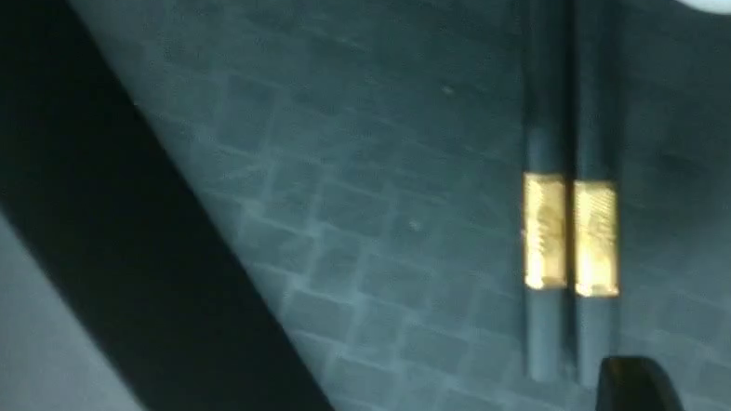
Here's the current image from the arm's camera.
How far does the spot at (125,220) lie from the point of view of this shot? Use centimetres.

Around 13.6 centimetres

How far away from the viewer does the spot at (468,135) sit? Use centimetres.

Around 14.0 centimetres

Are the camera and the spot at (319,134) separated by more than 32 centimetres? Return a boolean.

False

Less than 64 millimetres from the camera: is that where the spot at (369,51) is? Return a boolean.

False

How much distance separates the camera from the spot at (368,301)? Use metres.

Around 0.150 metres

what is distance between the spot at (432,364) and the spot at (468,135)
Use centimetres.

Around 4.3 centimetres

